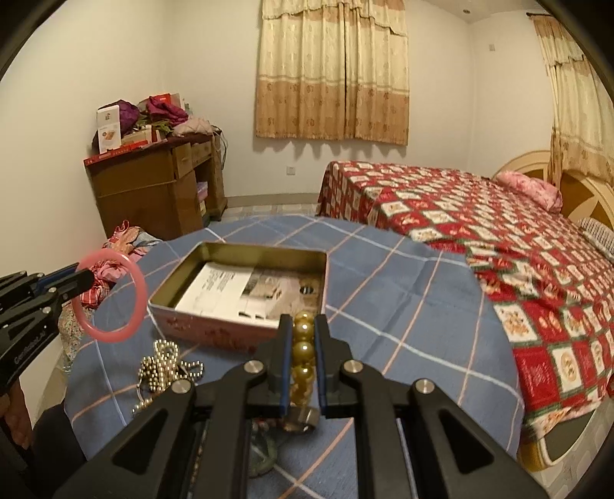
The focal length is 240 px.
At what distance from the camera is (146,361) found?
202mm

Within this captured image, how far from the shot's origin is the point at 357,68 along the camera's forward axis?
158.7cm

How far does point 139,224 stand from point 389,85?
2.399 metres

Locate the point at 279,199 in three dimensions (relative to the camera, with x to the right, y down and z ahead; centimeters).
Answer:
(-20.3, -64.4, 235.1)

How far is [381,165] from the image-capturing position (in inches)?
50.18

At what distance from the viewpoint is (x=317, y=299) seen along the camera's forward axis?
1.009ft

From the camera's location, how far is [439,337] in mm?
238

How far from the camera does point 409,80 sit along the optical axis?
66.33 inches

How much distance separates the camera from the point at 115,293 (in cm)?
28.8

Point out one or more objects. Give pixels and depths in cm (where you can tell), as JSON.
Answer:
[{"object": "tin box", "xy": [238, 320]}, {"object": "pink bangle", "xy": [115, 296]}, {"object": "gold bead strand", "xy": [303, 349]}, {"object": "blue checked cloth", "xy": [403, 292], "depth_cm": 31.7}, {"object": "small-bead metal chain", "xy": [164, 365]}]

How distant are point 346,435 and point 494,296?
1.097 feet

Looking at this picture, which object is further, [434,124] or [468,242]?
[434,124]

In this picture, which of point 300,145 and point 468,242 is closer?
point 468,242

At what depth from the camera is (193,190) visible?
1299 mm

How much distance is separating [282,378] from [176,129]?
5.486 feet

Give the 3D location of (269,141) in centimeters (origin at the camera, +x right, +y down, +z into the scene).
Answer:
(-28.4, -114.3, 202.5)

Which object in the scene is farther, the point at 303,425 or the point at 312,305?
the point at 312,305

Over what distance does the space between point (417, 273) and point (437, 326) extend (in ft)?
0.373
